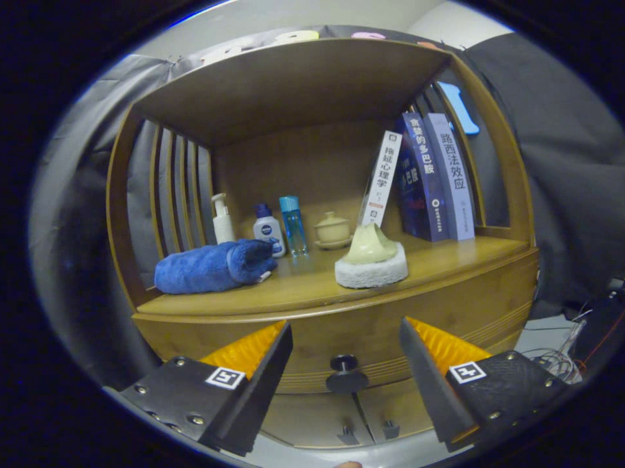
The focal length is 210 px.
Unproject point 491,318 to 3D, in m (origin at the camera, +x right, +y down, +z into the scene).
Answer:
(0.204, 0.114, 0.163)

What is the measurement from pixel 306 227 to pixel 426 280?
38.5 cm

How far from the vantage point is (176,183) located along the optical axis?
14.42 inches

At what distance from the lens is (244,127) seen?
45.3cm

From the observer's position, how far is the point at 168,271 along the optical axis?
0.825 feet

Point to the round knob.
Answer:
(346, 374)

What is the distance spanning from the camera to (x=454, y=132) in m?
0.27

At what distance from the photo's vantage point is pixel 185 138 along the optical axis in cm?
39.3

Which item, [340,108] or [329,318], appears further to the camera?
[340,108]

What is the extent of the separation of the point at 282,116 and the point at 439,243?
46.0cm

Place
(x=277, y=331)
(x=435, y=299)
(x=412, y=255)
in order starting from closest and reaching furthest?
1. (x=277, y=331)
2. (x=435, y=299)
3. (x=412, y=255)

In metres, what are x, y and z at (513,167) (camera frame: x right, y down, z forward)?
(0.250, -0.105, 0.167)

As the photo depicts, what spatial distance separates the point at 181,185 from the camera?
38.2 cm

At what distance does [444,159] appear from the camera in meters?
0.27

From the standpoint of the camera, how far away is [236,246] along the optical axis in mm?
271

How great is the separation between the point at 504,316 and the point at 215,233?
0.55m

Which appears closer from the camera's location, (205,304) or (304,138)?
(205,304)

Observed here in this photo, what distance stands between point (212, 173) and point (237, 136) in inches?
5.19

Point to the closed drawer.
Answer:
[379, 338]
